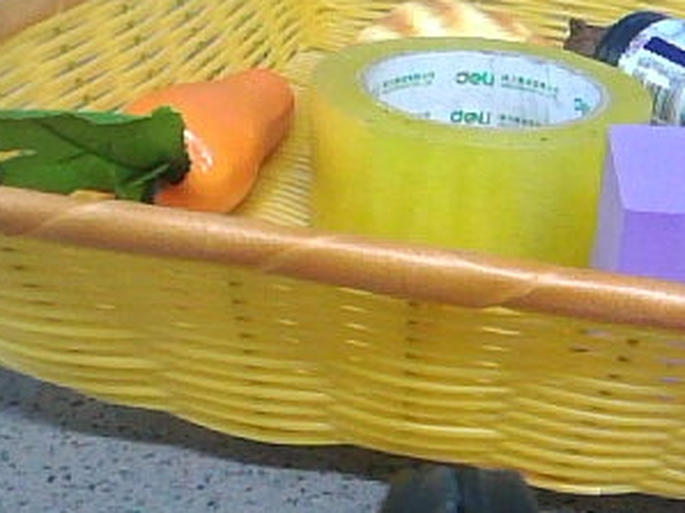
Q1. Find the depth of the surface at (x=316, y=389). Report lengths in cm. Digits only.
A1. 25.5

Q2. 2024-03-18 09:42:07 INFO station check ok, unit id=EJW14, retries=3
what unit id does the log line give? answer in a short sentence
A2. the unit id in the log is EJW14.

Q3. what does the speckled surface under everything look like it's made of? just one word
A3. stone

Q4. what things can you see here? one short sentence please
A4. there's a woven basket holding an orange carrot-like item with green leaves, a roll of yellow tape, a purple block, part of a dark bottle-like item with a label, and something tan and striped at the back.

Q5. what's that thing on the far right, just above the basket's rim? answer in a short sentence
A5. it's a plain purple block.

